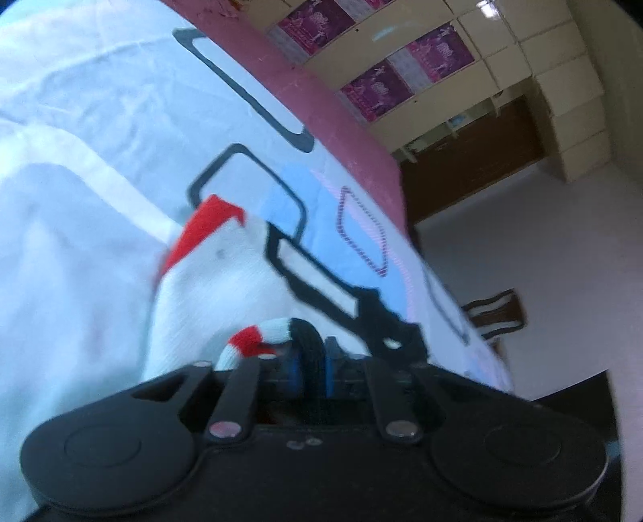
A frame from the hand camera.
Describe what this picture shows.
A black gripper is at a white cloth item with red and black parts on a bed with a light blue patterned sheet, with a chair and cream cabinets in the room behind.
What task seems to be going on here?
The gripper seems to be picking up or folding a small cloth item on a bed.
Which of these is closer to the viewer: the patterned bedsheet @ (101, 121) or the spot at pixel (407, 259)?
The patterned bedsheet @ (101, 121)
Is it the small white garment @ (209, 281) or the point @ (474, 161) that's closer to the camera?
The small white garment
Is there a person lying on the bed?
No, nobody is there.
